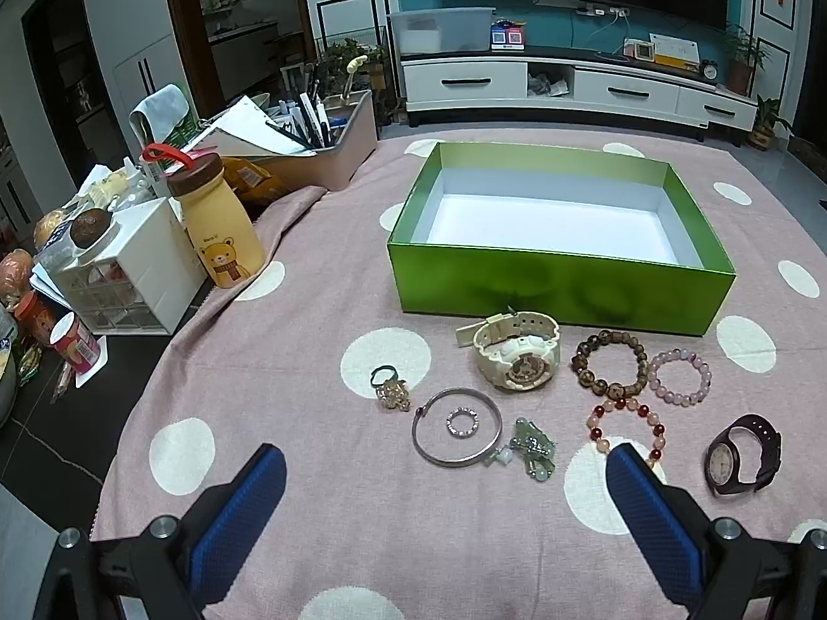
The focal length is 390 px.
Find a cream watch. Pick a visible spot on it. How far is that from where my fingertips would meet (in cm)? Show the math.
Where the fingertips would meet: pixel (443, 436), depth ≈ 13.1 cm
Cream watch: pixel (516, 346), depth ≈ 25.4 cm
Forward = object depth - fingertip depth = 25.4 - 13.1 = 12.3 cm
Right of the fingertips ≈ 4.8 cm
Down from the fingertips ≈ -2.7 cm
Distance = √(forward² + right² + down²) = √(12.3² + 4.8² + (-2.7)²) = 13.5 cm
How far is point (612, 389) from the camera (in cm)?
26.1
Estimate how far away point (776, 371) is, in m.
0.259
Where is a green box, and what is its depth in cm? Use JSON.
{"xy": [488, 226], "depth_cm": 41.1}
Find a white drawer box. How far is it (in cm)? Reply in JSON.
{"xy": [435, 80], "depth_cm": 159.5}
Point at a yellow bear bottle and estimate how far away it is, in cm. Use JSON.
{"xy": [221, 231], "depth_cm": 34.0}
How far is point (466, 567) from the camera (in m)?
0.200
